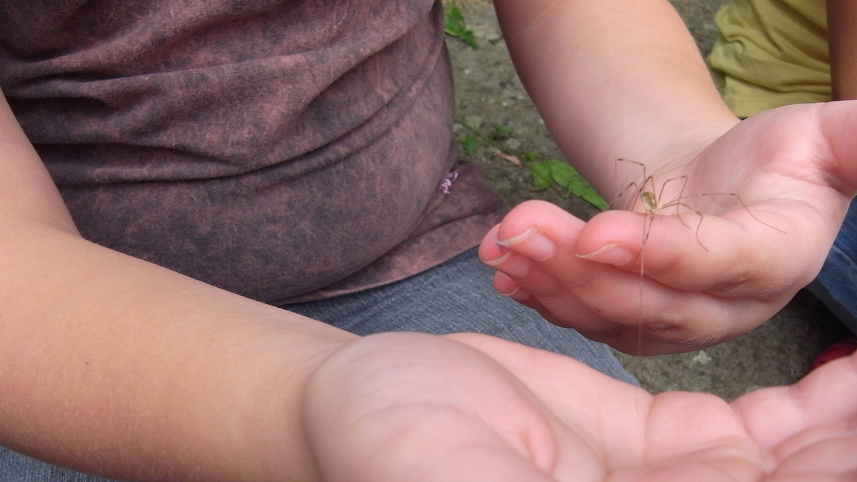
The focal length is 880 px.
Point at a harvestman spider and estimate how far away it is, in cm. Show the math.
Pixel: (656, 208)
Edge pixels: (638, 353), (678, 176)
Size in pixels = sqrt((678 - 638)**2 + (353 - 176)**2) = 181 px
Actual size ~ 5.0 cm
Depth = focal length * actual size / size in pixels = 880 * 5.0 / 181 = 24.3 cm
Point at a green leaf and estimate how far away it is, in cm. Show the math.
Pixel: (565, 181)
Edge pixels: (530, 164), (609, 206)
Size in pixels = sqrt((609 - 530)**2 + (206 - 164)**2) = 89 px
Actual size ~ 4.8 cm
Depth = focal length * actual size / size in pixels = 880 * 4.8 / 89 = 47.5 cm
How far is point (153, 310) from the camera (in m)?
0.208
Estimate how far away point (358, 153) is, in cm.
27.0
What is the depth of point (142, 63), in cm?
24.8
